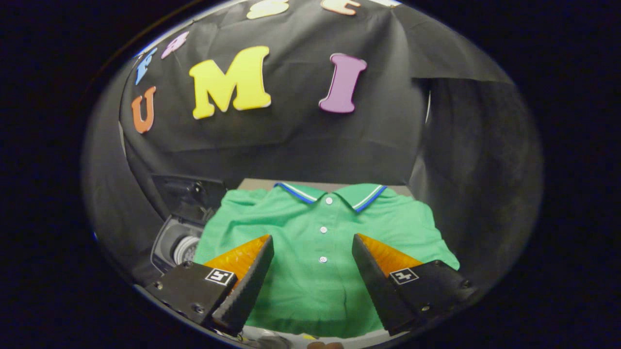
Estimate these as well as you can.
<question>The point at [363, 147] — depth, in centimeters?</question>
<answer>The camera sees the point at [363, 147] at a depth of 63.3 cm.</answer>
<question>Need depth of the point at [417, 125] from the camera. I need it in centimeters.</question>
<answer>The distance from the camera to the point at [417, 125] is 59.1 cm.</answer>
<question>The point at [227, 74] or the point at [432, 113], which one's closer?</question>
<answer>Of the point at [227, 74] and the point at [432, 113], the one nearer the lens is the point at [227, 74].</answer>
